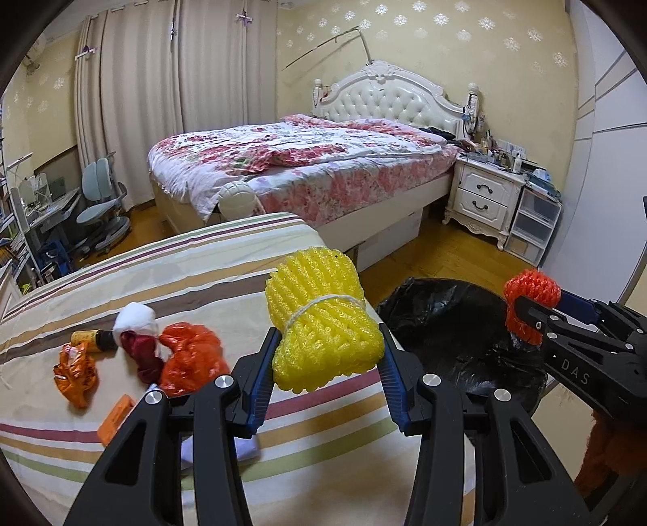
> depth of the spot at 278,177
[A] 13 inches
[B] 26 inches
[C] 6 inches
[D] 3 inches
B
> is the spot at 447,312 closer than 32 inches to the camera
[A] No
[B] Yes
B
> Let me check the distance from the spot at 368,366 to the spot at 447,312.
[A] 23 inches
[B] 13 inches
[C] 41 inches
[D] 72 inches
B
